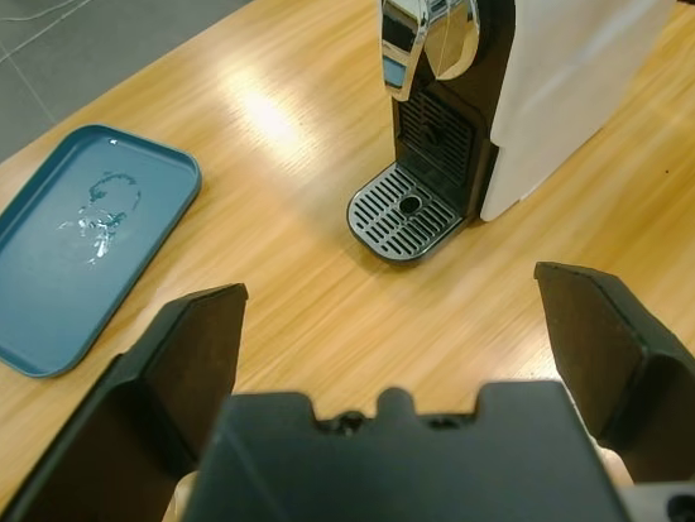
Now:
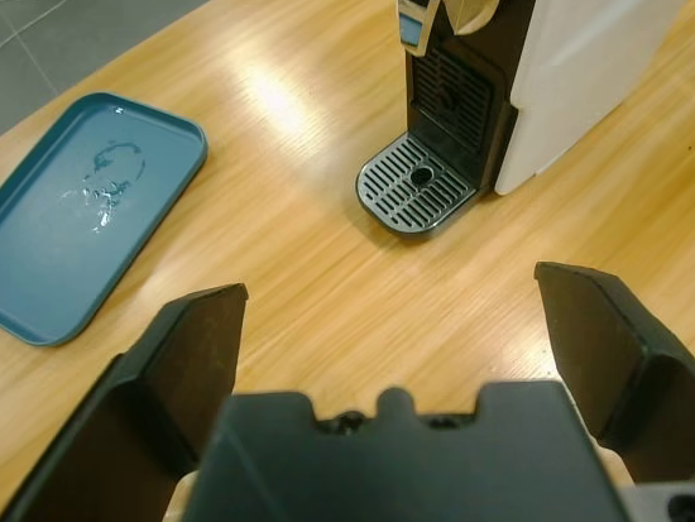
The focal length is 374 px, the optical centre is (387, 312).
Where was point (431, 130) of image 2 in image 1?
[418, 162]
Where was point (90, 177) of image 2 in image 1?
[86, 208]
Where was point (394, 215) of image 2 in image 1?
[384, 243]
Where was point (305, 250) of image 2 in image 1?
[298, 278]
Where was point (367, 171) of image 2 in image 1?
[357, 200]
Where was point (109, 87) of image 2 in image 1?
[103, 119]
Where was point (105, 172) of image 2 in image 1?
[101, 203]
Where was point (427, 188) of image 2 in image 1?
[415, 217]
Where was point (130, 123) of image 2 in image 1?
[125, 154]
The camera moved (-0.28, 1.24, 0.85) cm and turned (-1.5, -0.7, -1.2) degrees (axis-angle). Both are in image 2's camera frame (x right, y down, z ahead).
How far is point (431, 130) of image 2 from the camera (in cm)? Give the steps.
Same point in image 1: (418, 162)
Lens distortion: small
With the camera's turn undone = (418, 162) rotated by (1.5, 0.7, 1.2) degrees = (426, 151)
Disparity in y = 151 − 130 = 21 px
Pixels from centre = 151 − 312 = -161 px
Depth = (focal length × move down − pixels from centre × move ahead) ÷ disparity = (374 × 1.24 − (-161) × 0.85) ÷ 21 = (463.76 − (-136.85)) ÷ 21 = 600.61 ÷ 21 = 28.6 cm
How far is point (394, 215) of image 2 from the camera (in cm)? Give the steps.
Same point in image 1: (384, 243)
Lens distortion: small
With the camera's turn undone = (384, 243) rotated by (1.5, 0.7, 1.2) degrees = (390, 233)
Disparity in y = 233 − 215 = 18 px
Pixels from centre = 233 − 312 = -79 px
Depth = (focal length × move down − pixels from centre × move ahead) ÷ disparity = (374 × 1.24 − (-79) × 0.85) ÷ 18 = (463.76 − (-67.15)) ÷ 18 = 530.91 ÷ 18 = 29.5 cm
